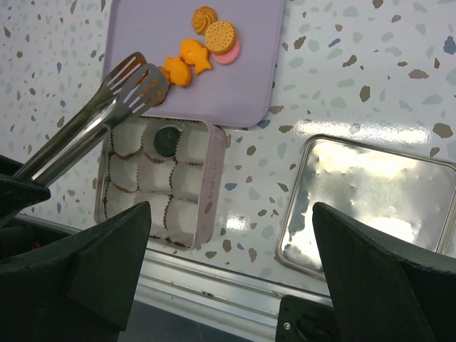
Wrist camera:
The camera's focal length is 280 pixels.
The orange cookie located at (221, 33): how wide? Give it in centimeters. About 4.7 centimetres.
